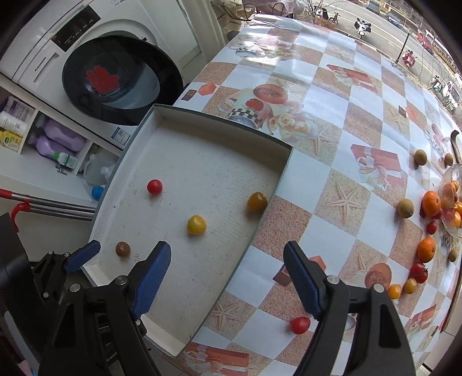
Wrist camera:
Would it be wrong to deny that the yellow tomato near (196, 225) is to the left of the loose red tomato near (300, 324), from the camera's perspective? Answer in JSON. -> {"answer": "yes"}
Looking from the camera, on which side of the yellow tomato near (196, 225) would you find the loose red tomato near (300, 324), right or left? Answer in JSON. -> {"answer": "right"}
